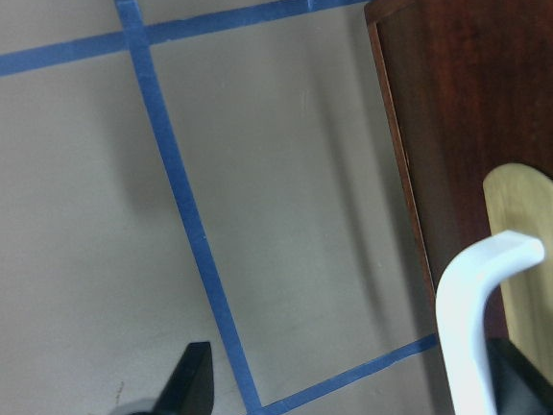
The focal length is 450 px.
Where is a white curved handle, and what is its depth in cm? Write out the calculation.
Position in the image: (509, 253)
Endpoints: (453, 401), (503, 231)
Size in the image = √((503 - 453)² + (401 - 231)²) = 177 px
Real size ≈ 6.2 cm
Depth = focal length · real size / size in the image = 450 · 6.2 / 177 = 15.8 cm
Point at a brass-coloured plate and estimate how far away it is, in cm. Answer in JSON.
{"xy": [525, 203], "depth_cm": 16.0}
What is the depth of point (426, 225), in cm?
27.9
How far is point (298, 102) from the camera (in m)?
0.267
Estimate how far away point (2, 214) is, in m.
0.229
